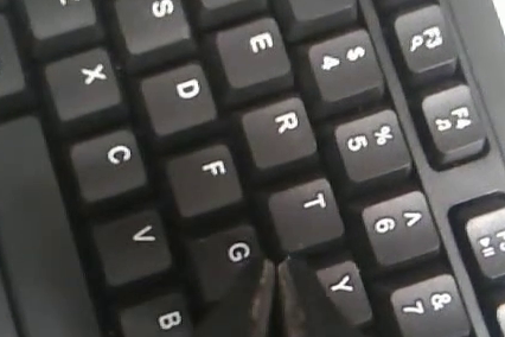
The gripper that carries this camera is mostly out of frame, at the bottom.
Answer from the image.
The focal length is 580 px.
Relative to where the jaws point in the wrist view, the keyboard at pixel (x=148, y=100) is 4.2 centimeters up.
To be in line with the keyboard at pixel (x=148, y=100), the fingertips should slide 2.8 centimeters to the left.
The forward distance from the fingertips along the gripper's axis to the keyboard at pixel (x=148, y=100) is 2.7 centimeters.
